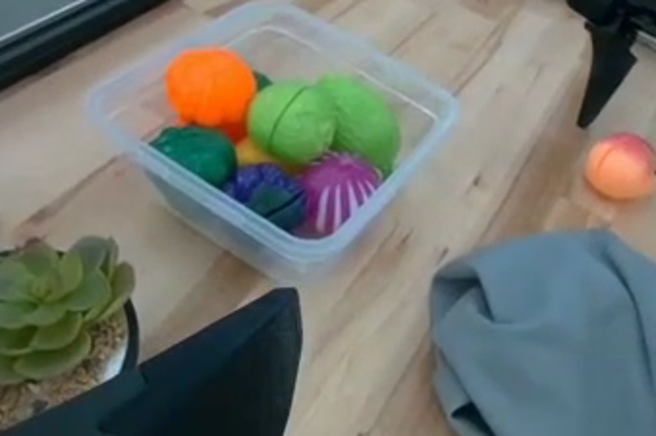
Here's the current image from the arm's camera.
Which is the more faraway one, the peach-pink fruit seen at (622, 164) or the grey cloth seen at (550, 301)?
peach-pink fruit
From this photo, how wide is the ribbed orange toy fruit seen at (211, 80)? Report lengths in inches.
2.0
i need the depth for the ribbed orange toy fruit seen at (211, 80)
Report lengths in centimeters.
36.3
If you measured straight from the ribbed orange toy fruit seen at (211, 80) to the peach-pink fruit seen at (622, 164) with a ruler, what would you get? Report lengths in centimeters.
29.0
